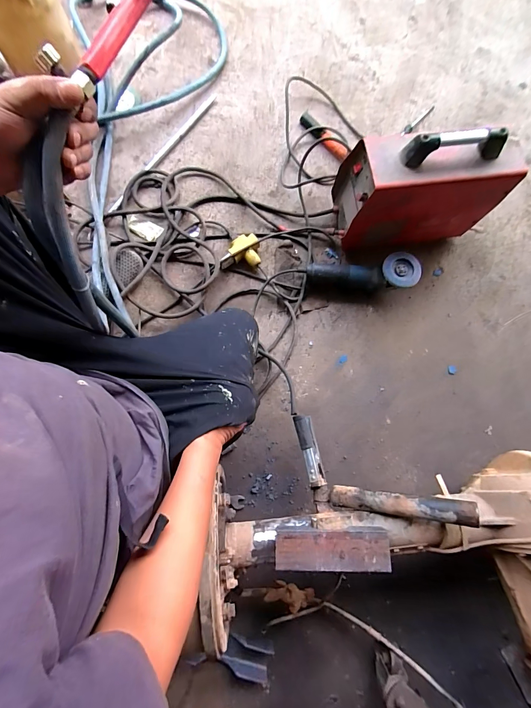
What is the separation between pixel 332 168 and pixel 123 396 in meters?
0.845

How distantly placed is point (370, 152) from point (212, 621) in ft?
2.964

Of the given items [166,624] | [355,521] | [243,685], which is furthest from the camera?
[243,685]

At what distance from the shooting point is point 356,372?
83.3cm

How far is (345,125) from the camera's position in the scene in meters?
0.940

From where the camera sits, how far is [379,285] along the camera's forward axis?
2.693 ft

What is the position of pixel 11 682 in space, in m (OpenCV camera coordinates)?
(-0.109, 0.142, 0.136)

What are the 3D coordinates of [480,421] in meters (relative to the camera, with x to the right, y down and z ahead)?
(0.556, 0.176, 0.815)

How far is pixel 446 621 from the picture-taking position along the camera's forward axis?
0.742 metres

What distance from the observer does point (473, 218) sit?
0.818m

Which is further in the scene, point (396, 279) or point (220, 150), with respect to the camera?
point (220, 150)

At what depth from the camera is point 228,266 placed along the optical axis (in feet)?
2.858

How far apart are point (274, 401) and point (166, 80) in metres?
1.051

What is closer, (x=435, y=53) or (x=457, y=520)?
(x=457, y=520)

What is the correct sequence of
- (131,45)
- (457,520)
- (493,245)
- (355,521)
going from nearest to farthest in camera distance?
(457,520), (355,521), (493,245), (131,45)

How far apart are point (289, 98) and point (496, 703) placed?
1.637m

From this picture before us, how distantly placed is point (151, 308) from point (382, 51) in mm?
1050

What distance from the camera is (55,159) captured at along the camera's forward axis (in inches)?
12.38

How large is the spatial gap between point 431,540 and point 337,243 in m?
0.731

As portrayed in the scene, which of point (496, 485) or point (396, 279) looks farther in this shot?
point (396, 279)

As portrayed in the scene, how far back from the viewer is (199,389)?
0.518 m

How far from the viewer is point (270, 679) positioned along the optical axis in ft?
2.289

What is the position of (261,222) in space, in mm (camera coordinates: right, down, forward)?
(-12, -368, 899)
